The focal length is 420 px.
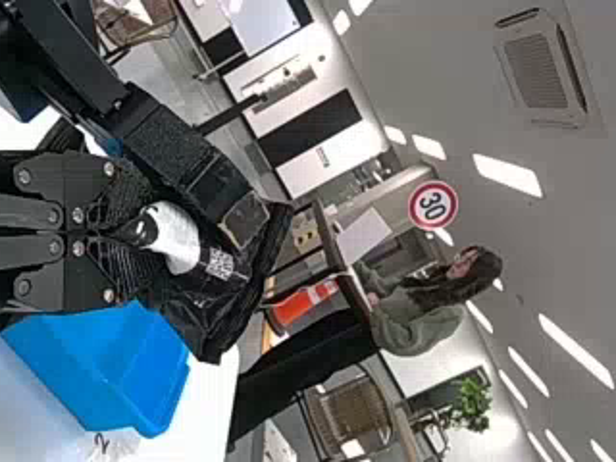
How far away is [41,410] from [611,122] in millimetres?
3087

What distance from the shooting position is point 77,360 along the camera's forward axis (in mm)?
344

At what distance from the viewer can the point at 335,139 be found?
21.538 feet

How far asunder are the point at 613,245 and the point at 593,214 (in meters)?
0.26

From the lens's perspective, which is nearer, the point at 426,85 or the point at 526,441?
the point at 426,85

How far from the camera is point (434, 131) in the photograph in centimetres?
507.9

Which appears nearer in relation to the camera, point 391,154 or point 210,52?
point 210,52

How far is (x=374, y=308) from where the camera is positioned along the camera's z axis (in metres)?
1.91

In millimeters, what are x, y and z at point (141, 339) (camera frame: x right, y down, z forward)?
(-215, 140, 528)

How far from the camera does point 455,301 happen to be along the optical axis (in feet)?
6.20

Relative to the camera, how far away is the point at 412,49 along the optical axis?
14.688 ft

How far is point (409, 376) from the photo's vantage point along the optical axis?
274.53 inches

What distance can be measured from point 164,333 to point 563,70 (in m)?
2.89

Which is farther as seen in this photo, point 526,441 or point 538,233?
point 526,441

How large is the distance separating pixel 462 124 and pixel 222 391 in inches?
166.80

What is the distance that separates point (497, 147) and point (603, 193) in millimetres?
1157

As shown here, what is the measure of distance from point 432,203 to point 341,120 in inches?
126.85

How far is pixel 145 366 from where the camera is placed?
47.9 cm

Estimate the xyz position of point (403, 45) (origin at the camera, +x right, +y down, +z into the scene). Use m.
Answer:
(1.039, -2.045, 4.615)

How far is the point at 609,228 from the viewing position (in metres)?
3.06

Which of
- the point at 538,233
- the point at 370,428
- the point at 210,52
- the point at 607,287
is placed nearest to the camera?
the point at 370,428

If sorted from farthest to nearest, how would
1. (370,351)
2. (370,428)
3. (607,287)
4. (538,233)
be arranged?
(538,233)
(607,287)
(370,428)
(370,351)

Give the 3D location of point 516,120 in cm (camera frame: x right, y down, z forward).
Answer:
(168.0, -89.5, 342.4)
